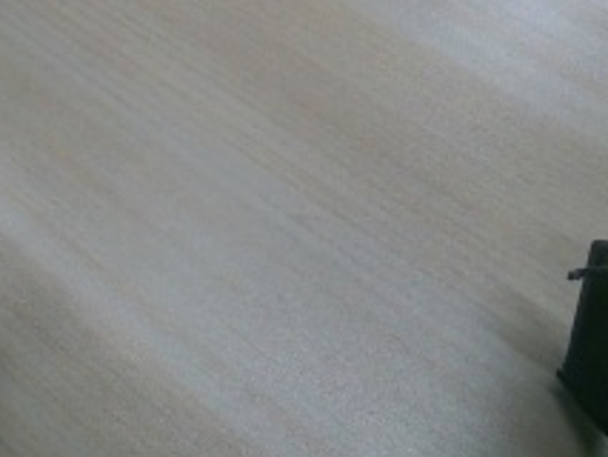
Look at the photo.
Q1. Checking: how far is the spot at pixel x=212, y=372 from the spot at pixel x=152, y=255, in cm? A rough figure will do.
A1. 2

Q2. depth of the spot at pixel x=212, y=372
Give it in cm. A rough figure will do.
A2. 10

Q3. Camera-to-spot at pixel x=526, y=347 range, in cm? A rough figure will do.
A3. 11

Q4. Let me know the depth of the spot at pixel x=386, y=401. Give it in cm. A rough figure will do.
A4. 10

Q5. The spot at pixel x=389, y=198 is further than the spot at pixel x=84, y=378 by how much, in cm? A rough figure will do.
A5. 2

Q6. Checking: how far is the spot at pixel x=152, y=255 from my camera right now, in cm? A rough figure will do.
A6. 11

Q7. Guess how far the spot at pixel x=383, y=398 is from the lens. Give it in cm. A rough figure will do.
A7. 10

Q8. Taking depth into account, what's the distance between the spot at pixel x=84, y=378 and the spot at pixel x=389, y=198, in cm? A rough figure will do.
A8. 6

